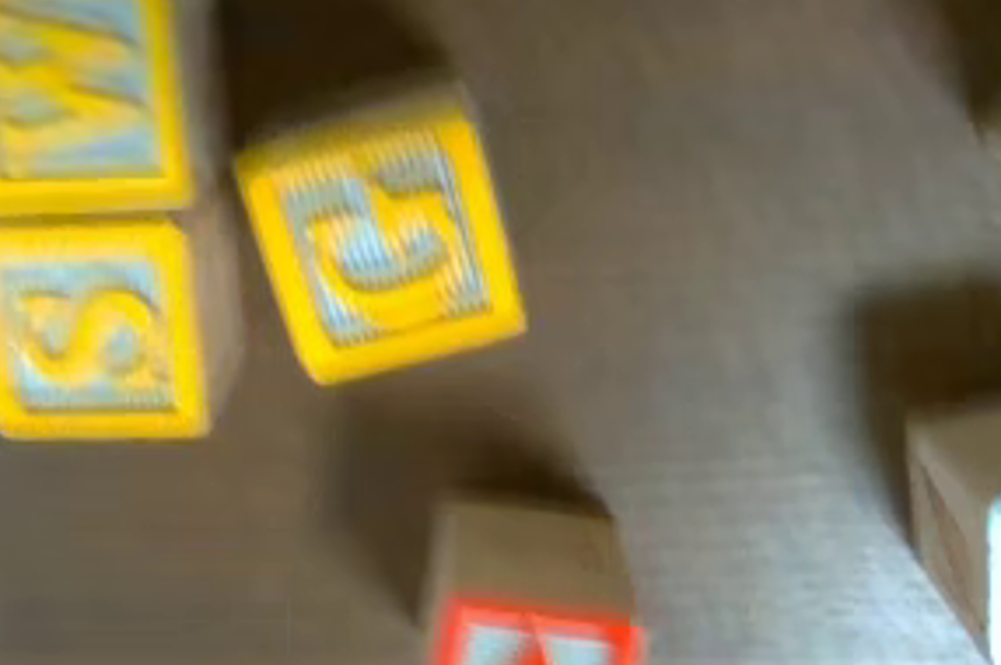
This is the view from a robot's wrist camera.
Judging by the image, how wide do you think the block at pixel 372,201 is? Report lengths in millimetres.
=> roughly 31 millimetres
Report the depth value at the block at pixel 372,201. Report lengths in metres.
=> roughly 0.146 metres
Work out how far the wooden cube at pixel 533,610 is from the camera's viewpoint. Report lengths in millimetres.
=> roughly 169 millimetres
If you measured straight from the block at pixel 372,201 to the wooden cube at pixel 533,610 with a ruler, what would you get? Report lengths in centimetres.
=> roughly 6.7 centimetres
